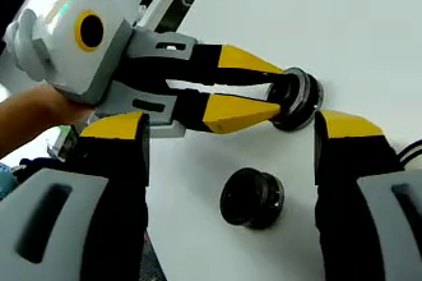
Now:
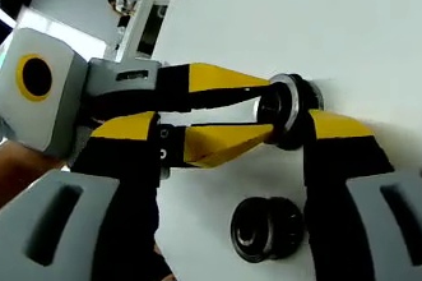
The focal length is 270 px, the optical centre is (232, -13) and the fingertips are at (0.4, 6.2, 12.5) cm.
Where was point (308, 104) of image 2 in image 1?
[312, 98]
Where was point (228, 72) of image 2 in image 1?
[252, 57]
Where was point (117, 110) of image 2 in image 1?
[152, 73]
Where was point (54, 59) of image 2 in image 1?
[107, 19]
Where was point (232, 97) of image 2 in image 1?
[250, 79]
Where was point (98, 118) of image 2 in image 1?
[133, 77]
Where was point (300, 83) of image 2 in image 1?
[308, 79]
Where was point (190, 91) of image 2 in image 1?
[219, 66]
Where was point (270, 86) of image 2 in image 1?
[284, 75]
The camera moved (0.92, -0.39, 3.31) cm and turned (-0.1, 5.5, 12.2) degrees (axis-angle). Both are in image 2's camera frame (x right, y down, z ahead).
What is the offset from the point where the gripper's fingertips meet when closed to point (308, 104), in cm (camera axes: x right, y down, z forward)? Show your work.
Same point in image 1: (312, 98)
Lens distortion: too large to triangulate
Depth by eye ~ 12.5 cm
Right of the camera ~ 3.9 cm
Down from the camera ~ 6.0 cm
From the fingertips = (right, down, depth) - fingertips = (3.9, 6.0, 12.5) - (0.4, 6.2, 12.5) = (3.5, -0.2, 0.0) cm
Between the fingers? maybe
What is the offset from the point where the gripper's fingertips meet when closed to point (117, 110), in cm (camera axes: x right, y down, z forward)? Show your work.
Same point in image 1: (152, 73)
Lens distortion: too large to triangulate
Depth by eye ~ 15.5 cm
Right of the camera ~ -7.6 cm
Down from the camera ~ 8.2 cm
From the fingertips = (right, down, depth) - fingertips = (-7.6, 8.2, 15.5) - (0.4, 6.2, 12.5) = (-8.0, 2.0, 3.0) cm
Between the fingers? no
